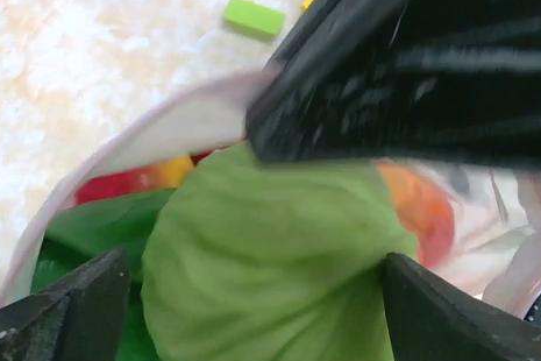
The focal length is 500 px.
Is the green leafy vegetable at 272,241 within a radius of 0.04 m around the gripper fingertips? yes
whats the distance to the green brick from the gripper fingers about 0.371 m
